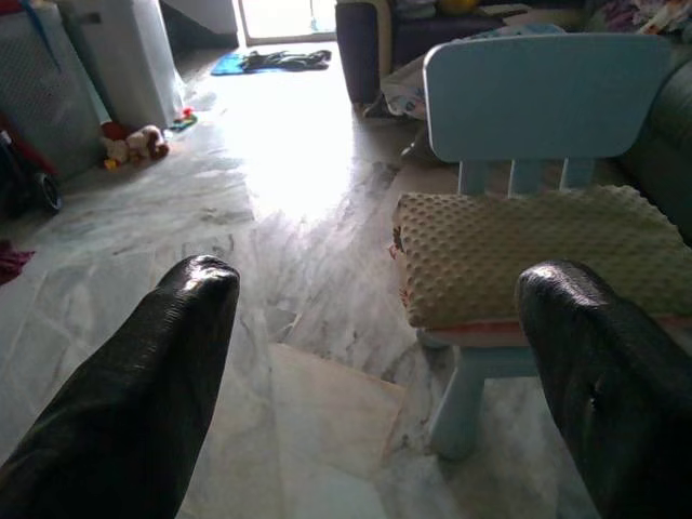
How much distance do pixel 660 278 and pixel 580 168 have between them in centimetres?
25.5

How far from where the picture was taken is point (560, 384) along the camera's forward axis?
0.270ft

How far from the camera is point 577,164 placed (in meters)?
0.768

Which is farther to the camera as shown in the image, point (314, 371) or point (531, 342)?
point (314, 371)

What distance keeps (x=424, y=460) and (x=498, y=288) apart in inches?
17.25

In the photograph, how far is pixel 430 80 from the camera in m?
0.690

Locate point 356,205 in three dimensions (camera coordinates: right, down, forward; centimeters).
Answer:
(1.6, -17.9, 147.3)

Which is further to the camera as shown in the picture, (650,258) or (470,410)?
(470,410)

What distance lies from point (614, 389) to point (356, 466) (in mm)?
870

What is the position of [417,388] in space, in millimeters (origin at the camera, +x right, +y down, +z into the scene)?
(145, 281, 960)

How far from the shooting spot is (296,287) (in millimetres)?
1206

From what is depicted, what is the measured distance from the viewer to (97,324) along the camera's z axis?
1.142m

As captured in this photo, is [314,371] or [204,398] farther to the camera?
[314,371]

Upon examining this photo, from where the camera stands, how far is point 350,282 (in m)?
1.207

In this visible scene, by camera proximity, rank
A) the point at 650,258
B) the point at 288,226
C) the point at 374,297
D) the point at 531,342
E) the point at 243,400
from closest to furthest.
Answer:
the point at 531,342 → the point at 650,258 → the point at 243,400 → the point at 374,297 → the point at 288,226

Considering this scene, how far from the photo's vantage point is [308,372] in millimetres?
1004

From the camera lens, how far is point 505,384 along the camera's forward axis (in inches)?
37.56

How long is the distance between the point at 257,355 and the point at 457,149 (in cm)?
64.8

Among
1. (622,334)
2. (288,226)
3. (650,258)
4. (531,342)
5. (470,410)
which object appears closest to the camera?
(622,334)

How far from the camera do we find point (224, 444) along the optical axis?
889 millimetres

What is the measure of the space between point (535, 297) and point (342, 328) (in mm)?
1013

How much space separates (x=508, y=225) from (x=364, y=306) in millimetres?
532

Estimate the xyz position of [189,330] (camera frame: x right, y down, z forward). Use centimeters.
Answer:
(-2.7, 1.2, 7.4)
